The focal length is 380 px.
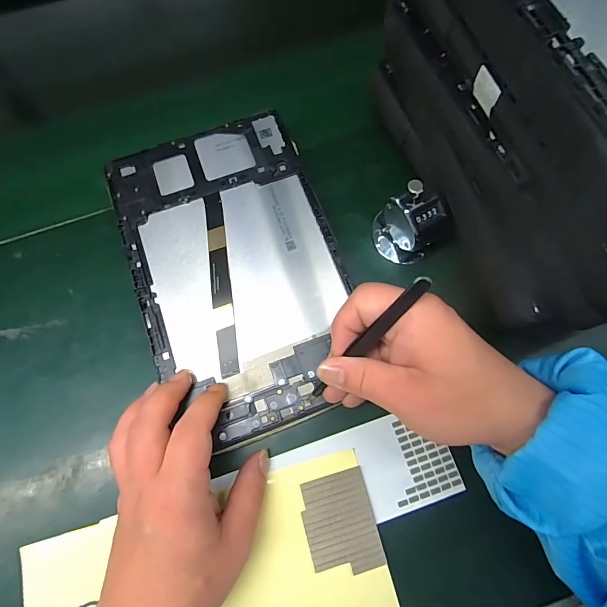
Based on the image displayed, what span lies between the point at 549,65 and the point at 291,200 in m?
0.178

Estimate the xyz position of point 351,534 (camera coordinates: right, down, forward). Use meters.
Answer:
(0.032, 0.156, 0.255)

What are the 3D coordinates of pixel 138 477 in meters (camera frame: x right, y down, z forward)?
(-0.093, 0.099, 0.214)

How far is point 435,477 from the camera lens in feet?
0.872

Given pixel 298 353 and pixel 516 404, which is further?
pixel 298 353

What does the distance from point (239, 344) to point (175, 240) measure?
0.097 m

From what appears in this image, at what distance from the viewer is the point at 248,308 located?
277 millimetres

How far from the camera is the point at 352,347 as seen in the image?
8.61 inches

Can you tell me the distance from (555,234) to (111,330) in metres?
0.302

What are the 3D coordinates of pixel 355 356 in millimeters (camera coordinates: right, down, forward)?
(30, 31, 220)

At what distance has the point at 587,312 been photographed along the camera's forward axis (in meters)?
0.200

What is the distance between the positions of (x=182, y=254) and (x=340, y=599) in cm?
26.0

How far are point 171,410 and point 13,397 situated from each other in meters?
0.143

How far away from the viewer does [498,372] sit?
19.7cm

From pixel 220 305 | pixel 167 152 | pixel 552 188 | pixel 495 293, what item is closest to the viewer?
pixel 552 188

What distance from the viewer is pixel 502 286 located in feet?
0.780

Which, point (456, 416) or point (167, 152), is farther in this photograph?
point (167, 152)

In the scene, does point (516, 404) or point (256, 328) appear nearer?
point (516, 404)

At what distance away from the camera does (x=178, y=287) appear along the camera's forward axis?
0.922ft

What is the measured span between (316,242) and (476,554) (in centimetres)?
24.6

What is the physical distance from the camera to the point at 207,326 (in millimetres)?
272

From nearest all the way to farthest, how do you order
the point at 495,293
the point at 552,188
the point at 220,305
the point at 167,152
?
the point at 552,188 → the point at 495,293 → the point at 220,305 → the point at 167,152

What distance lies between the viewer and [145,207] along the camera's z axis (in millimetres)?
297
